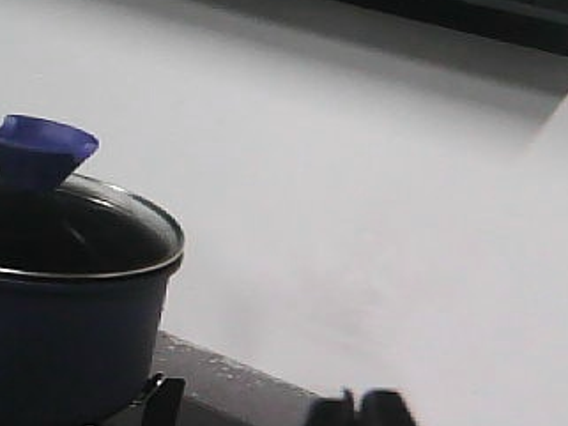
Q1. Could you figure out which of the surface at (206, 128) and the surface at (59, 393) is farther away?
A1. the surface at (206, 128)

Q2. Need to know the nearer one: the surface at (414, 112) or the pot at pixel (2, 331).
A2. the pot at pixel (2, 331)

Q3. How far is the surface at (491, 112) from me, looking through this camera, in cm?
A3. approximately 61.9 cm

